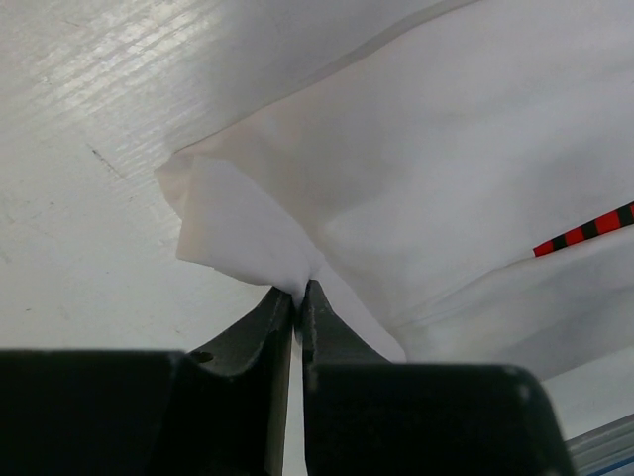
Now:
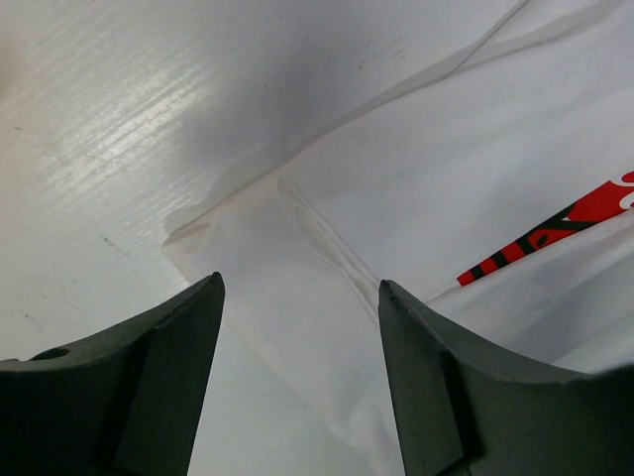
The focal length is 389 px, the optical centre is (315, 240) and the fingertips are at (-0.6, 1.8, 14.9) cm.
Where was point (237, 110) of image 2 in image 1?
out of view
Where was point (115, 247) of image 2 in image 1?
[107, 164]
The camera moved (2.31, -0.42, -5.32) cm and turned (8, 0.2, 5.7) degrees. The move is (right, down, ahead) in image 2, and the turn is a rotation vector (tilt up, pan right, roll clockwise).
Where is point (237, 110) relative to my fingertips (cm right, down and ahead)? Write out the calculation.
Match in image 1: out of view, so can't triangulate
Depth by eye ≈ 19.5 cm
Right of the camera = (x - centre x) × depth / focal length = (237 - 315) × 19.5 / 389 = -3.9 cm
Down from the camera = (y - centre y) × depth / focal length = (110 - 240) × 19.5 / 389 = -6.5 cm
From the fingertips = (right, down, depth) - fingertips = (-3.9, -6.5, 19.5) - (-0.6, 1.8, 14.9) = (-3.3, -8.3, 4.6) cm
Between the fingers? no
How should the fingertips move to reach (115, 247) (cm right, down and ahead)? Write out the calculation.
Match in image 1: (107, 164)
Lens distortion: small
Without the rotation = (107, 164) rotated by (-8, -0.2, -5.7) degrees = (104, 240)
Disparity in x = 104 - 115 = -11 px
Pixels from centre = 104 - 315 = -211 px
Depth = (focal length × move right - pixels from centre × move ahead) / disparity = (389 × 2.31 - (-211) × (-5.32)) / (-11) = (898.59 - 1122.52) / (-11) = -223.93 / (-11) = 20.4 cm
Right of the camera = (x - centre x) × depth / focal length = (115 - 315) × 20.4 / 389 = -10.5 cm
Down from the camera = (y - centre y) × depth / focal length = (247 - 240) × 20.4 / 389 = 0.4 cm
From the fingertips = (right, down, depth) - fingertips = (-10.5, 0.4, 20.4) - (-0.6, 1.8, 14.9) = (-9.9, -1.4, 5.5) cm
Between the fingers? no
